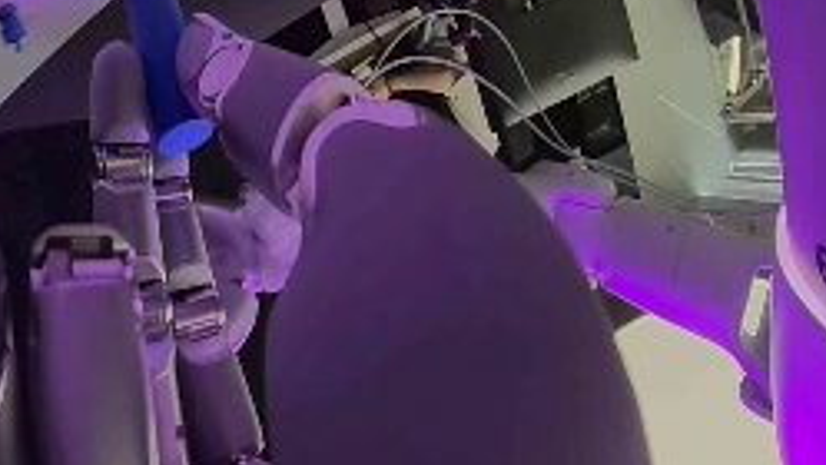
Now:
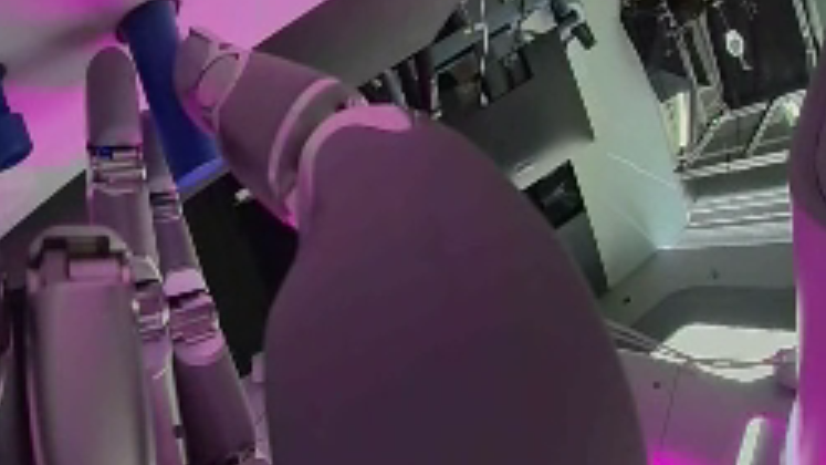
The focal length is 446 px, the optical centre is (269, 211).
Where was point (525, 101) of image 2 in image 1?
[571, 11]
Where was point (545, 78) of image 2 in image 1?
out of view
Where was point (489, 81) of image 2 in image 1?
out of view
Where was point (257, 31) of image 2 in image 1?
out of view
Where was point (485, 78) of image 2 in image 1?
out of view
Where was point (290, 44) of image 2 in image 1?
out of view
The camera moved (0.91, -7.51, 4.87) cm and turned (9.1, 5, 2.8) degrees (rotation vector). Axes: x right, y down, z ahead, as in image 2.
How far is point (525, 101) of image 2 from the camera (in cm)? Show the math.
In image 1: (571, 11)
Lens distortion: too large to triangulate
Depth by eye ~ 132.1 cm
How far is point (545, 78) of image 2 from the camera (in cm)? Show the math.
In image 1: out of view, so can't triangulate
Depth by eye ~ 130.5 cm
